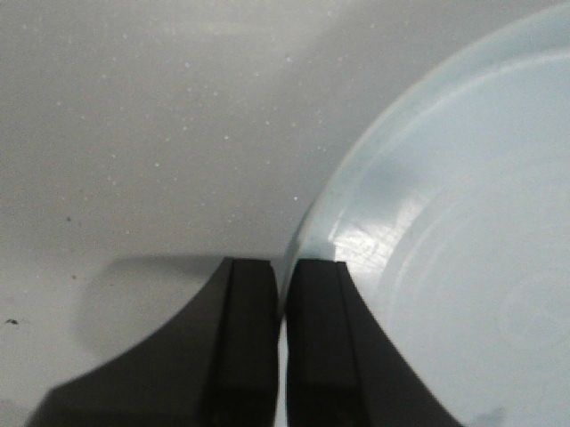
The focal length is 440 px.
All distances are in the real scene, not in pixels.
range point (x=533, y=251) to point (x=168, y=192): 0.110 meters
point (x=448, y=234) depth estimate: 0.130 meters
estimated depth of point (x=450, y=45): 0.117 meters
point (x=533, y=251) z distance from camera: 0.135 meters
